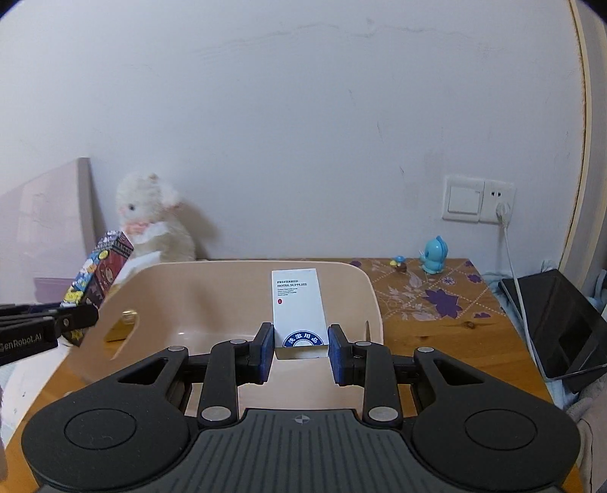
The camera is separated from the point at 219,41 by 15.3 inches.
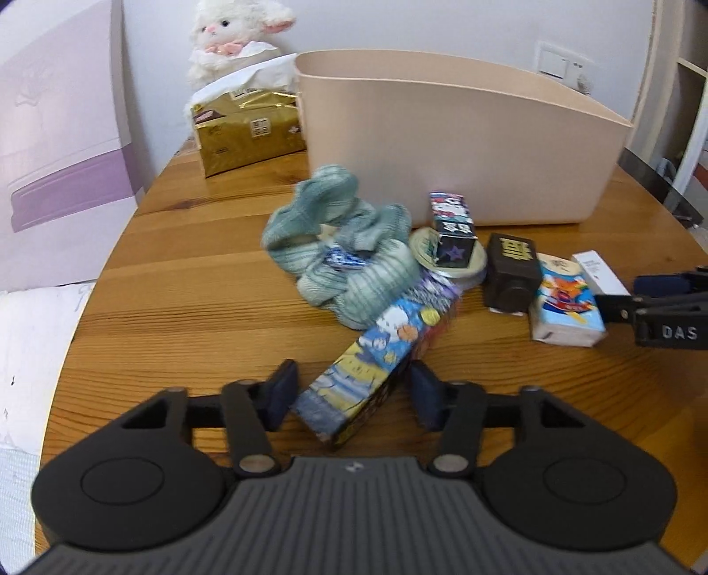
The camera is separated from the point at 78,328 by 7.3 inches.
